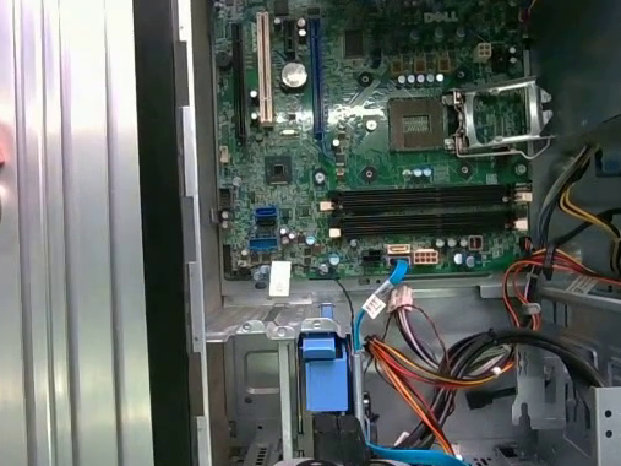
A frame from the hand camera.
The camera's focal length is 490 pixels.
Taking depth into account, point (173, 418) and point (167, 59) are 17.4 centimeters apart.
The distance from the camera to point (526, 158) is 38.5 centimeters.
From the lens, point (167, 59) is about 23.5 centimeters away.
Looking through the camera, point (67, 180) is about 41.7 centimeters away.
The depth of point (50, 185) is 41.7 centimeters.
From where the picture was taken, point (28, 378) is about 41.4 centimeters away.
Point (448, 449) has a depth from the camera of 31.9 centimeters.
